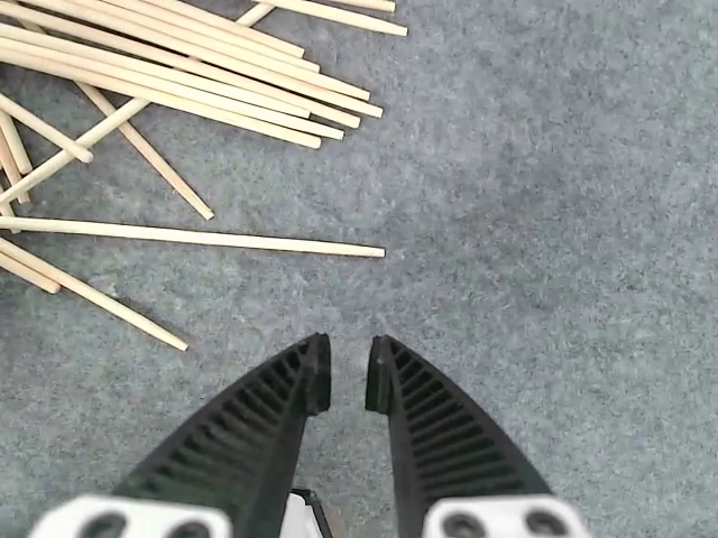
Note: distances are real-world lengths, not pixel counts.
distance from pixel <126, 413> to pixel <34, 451> is roughly 46 mm
Between pixel <663, 218> and pixel <34, 451>, the one closer to the camera is pixel <34, 451>.
Straight-line distance, pixel <578, 413> to pixel <433, 490>: 230 mm.
Measured in 3D, the distance from pixel <622, 374> to pixel <663, 218> is 91 mm.
